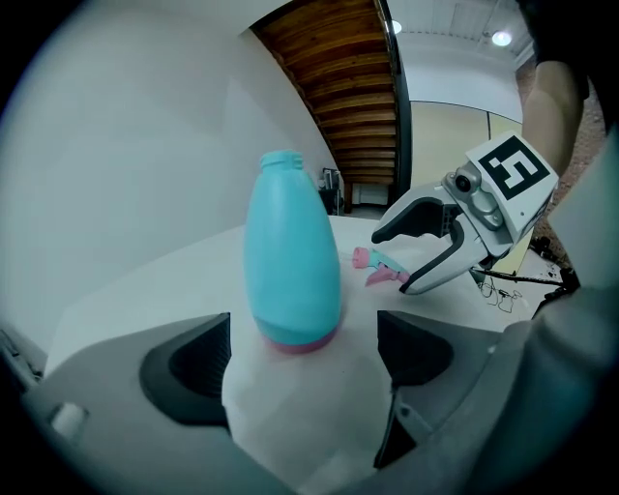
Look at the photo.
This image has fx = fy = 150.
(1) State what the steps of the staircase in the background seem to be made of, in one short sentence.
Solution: The steps seem to be made of wood.
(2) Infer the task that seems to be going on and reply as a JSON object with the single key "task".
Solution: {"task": "assembling or taking apart a spray bottle with two grippers"}
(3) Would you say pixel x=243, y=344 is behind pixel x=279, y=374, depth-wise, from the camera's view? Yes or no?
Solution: yes
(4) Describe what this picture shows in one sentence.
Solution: A fisheye view shows a gripper facing an open blue bottle on a white table, while a second gripper with a black-and-white marker reaches toward a pink and teal spray nozzle, with a staircase behind.
